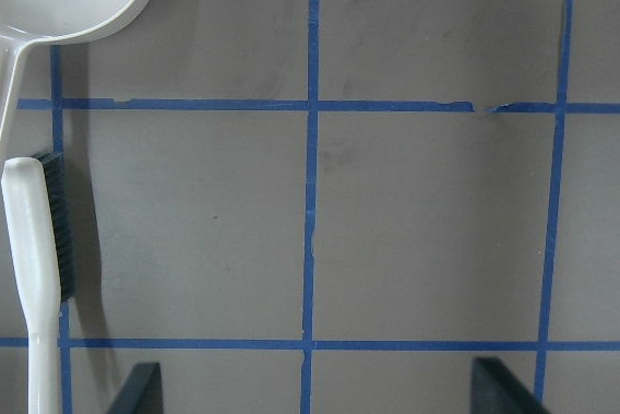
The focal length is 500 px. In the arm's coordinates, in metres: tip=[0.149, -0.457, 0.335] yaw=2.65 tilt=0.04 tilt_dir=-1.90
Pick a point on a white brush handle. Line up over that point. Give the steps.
White brush handle: pixel (30, 226)
Spot straight below the gripper: (292, 229)
Error right in the picture: about -0.230 m
Error up in the picture: about 0.013 m
Picture right, in the arm's axes = (cos(yaw), sin(yaw)) = (cos(2.65), sin(2.65)) = (-0.882, 0.472)
Picture up, in the arm's axes = (-sin(yaw), cos(yaw)) = (-0.472, -0.882)
Move = error right * picture right + error up * picture up = -0.230 * (-0.882, 0.472) + 0.013 * (-0.472, -0.882) = (0.197, -0.120) m
Target = tip + move = (0.149, -0.457) + (0.197, -0.120) = (0.346, -0.577) m
Distance to move = sqrt(0.197^2 + (-0.120)^2) = 0.231 m
Lined up before moving (within 0.02 m)? 0.231 >= 0.02, so no
